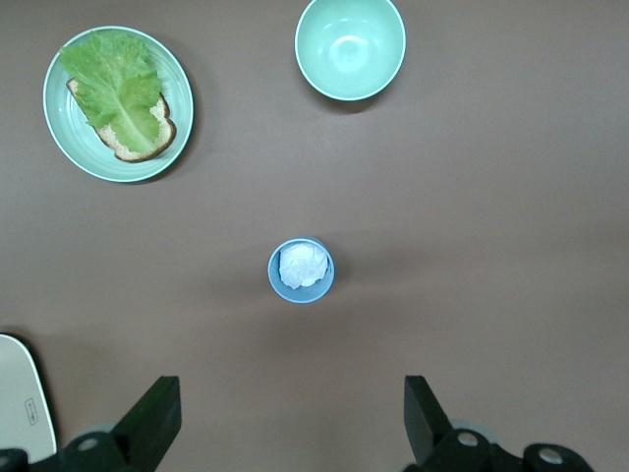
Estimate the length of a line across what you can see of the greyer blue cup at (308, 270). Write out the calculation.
True span ~ 8.6 cm
Edges: (267, 270), (333, 270)
Apparent span = 333 - 267 = 66 px
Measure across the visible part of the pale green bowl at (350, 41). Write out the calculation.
True span ~ 13.5 cm
Edges: (296, 50), (404, 50)
Apparent span = 404 - 296 = 108 px
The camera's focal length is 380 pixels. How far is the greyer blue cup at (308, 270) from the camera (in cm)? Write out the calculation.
Distance from the camera = focal length * true span / apparent span = 380 * 8.6 / 66 = 49.5 cm
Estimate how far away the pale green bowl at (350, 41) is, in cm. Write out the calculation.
Distance from the camera = focal length * true span / apparent span = 380 * 13.5 / 108 = 47.5 cm
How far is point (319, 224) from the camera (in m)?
0.549
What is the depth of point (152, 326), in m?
0.572
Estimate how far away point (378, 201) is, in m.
0.543
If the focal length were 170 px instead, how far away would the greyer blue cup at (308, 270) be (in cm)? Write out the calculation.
Distance from the camera = focal length * true span / apparent span = 170 * 8.6 / 66 = 22.2 cm
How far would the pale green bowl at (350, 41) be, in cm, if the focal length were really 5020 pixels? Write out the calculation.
Distance from the camera = focal length * true span / apparent span = 5020 * 13.5 / 108 = 627.5 cm
